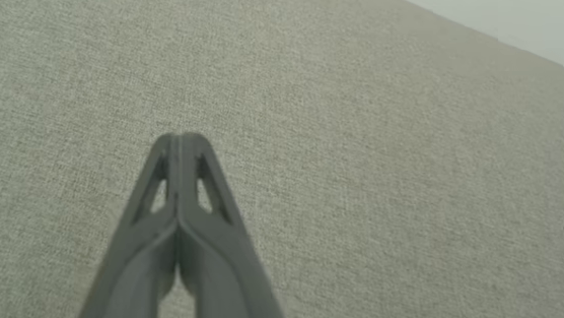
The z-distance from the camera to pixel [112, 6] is 25.6 cm.
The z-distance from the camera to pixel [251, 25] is 30.2 cm.
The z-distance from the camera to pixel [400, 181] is 26.8 cm.
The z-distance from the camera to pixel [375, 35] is 36.7 cm.
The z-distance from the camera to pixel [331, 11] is 36.4 cm.
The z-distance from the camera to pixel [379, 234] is 24.1 cm.
